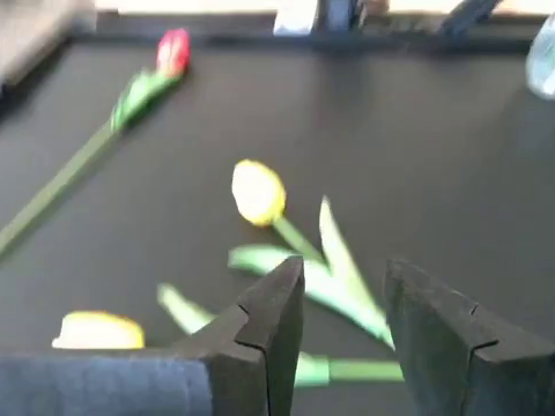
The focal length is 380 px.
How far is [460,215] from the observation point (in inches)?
11.20

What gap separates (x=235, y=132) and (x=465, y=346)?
1.122 feet

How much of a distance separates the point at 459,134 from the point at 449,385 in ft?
1.100

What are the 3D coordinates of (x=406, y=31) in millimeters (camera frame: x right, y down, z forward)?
(161, -220, 453)

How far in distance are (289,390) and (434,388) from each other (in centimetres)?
3.1

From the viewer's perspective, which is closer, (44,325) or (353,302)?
(353,302)

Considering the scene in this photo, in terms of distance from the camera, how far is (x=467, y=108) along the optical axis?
374 mm

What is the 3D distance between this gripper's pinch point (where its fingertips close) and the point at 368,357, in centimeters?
13.9

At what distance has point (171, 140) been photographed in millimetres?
378

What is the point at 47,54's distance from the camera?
0.502m

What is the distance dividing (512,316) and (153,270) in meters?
0.249

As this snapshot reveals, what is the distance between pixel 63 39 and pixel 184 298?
444mm

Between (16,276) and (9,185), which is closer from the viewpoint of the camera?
(16,276)

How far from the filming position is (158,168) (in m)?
0.354

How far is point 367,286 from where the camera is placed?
0.832ft

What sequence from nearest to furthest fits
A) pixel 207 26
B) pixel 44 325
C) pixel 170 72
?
pixel 44 325
pixel 170 72
pixel 207 26

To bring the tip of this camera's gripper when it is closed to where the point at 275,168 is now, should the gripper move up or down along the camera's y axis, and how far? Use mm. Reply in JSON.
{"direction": "up", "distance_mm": 56}

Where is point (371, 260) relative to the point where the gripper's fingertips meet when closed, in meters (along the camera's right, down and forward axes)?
(0.048, 0.018, 0.159)

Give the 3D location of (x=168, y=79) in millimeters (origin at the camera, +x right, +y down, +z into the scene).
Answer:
(-122, -146, 438)

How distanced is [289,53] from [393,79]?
0.137 metres

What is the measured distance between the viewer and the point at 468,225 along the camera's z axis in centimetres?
27.8

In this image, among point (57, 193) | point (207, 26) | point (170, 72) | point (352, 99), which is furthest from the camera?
point (207, 26)

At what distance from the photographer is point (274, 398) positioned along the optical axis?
6.8 centimetres

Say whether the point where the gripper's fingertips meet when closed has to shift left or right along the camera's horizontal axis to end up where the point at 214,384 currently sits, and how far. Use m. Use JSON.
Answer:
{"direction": "left", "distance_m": 0.027}

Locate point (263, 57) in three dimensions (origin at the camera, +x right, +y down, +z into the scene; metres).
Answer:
(-0.017, -0.188, 0.470)

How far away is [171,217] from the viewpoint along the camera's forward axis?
313mm

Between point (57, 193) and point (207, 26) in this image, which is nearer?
point (57, 193)
